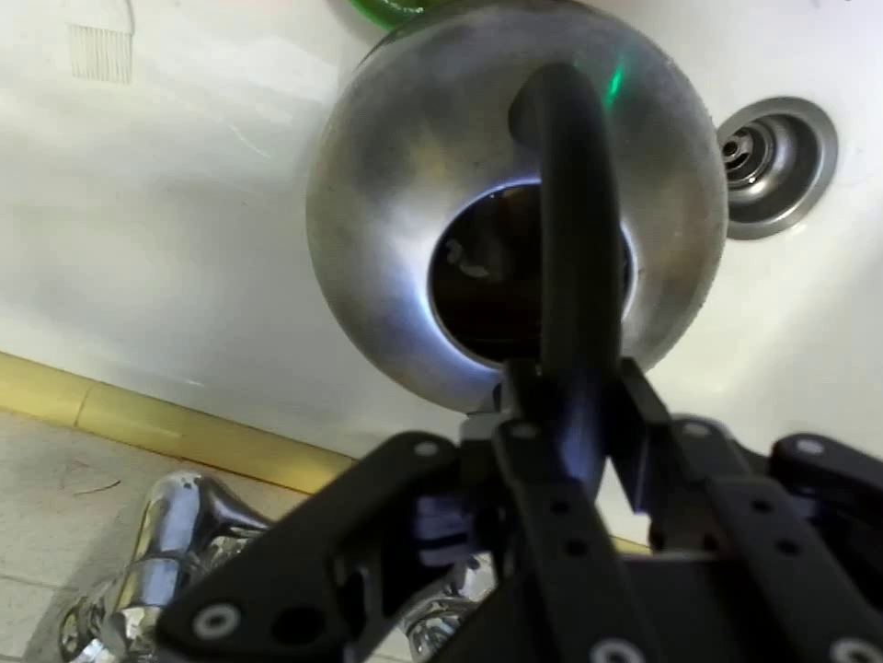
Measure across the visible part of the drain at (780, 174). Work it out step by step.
True size ≈ 10.2 cm
Opposite edges: (773, 98), (786, 228)
Size in the image = √((786 - 773)² + (228 - 98)²) = 131 px
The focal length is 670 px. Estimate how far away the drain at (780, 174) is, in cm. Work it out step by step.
Depth = focal length × true size / size in the image = 670 × 10.2 / 131 = 52.2 cm
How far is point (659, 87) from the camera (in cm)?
19.7
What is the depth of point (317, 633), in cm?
8.4
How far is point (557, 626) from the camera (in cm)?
7.2
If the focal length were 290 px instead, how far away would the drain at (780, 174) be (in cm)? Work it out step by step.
Depth = focal length × true size / size in the image = 290 × 10.2 / 131 = 22.6 cm
